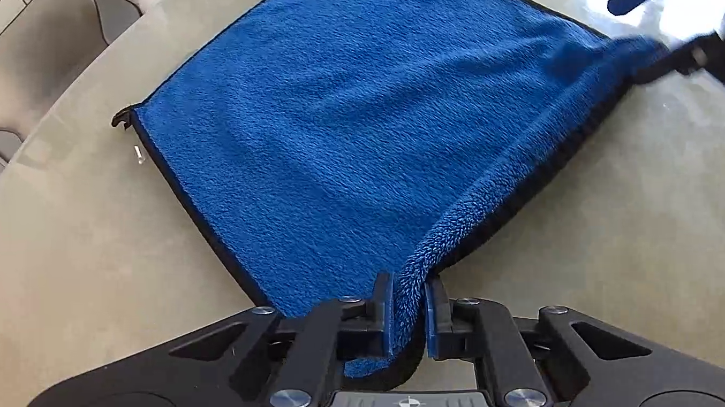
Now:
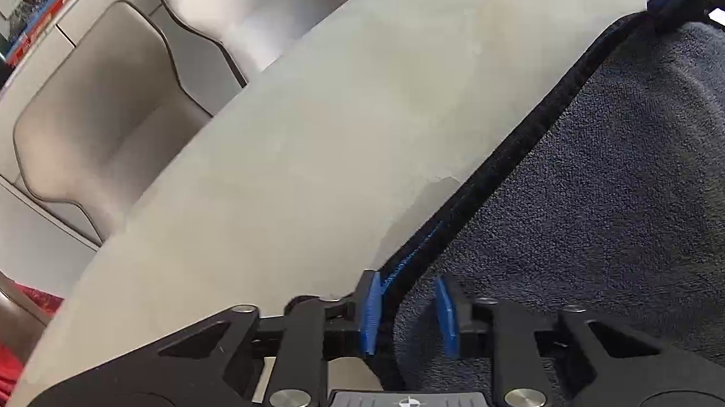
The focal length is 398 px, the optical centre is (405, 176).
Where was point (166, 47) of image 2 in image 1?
[96, 9]
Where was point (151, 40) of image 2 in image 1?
[86, 2]
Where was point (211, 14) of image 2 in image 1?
out of view
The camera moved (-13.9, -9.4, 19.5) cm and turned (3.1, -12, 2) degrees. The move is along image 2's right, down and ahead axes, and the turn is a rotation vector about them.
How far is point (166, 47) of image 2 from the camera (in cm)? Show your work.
Same point in image 1: (96, 9)
Lens distortion: too large to triangulate
Estimated depth ≈ 65.2 cm
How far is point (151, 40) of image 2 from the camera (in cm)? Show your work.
Same point in image 1: (86, 2)
Lens distortion: too large to triangulate
Estimated depth ≈ 63.2 cm
